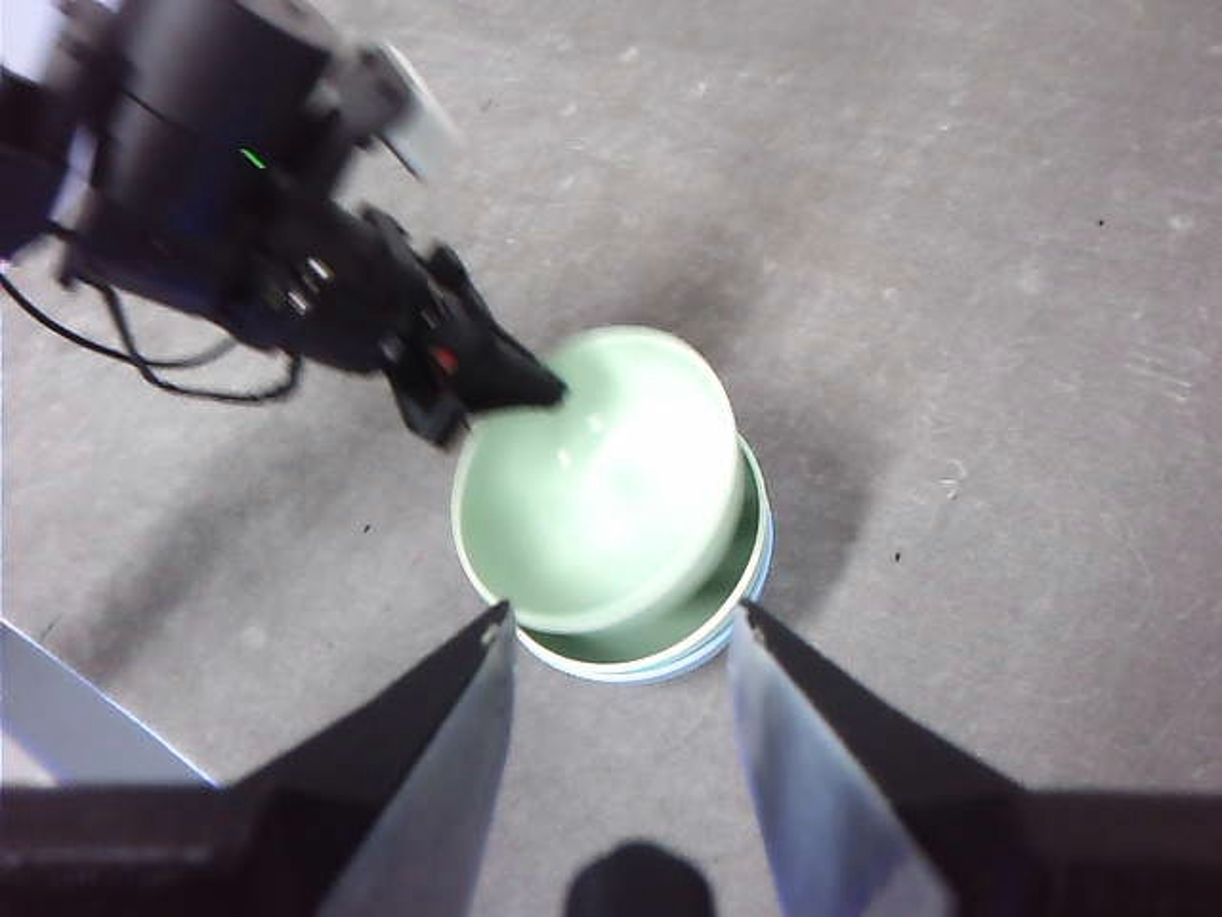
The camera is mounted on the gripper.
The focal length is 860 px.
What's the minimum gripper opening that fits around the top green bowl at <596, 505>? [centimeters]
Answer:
12.7 centimeters, roughly.
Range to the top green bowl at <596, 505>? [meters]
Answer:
Close to 0.384 meters.
